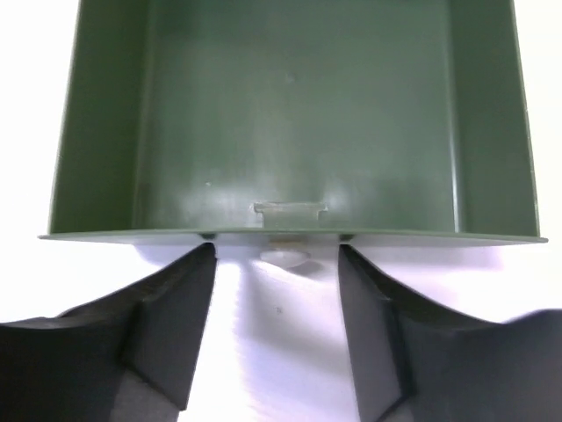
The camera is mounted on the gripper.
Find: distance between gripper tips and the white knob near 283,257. 3.2 centimeters
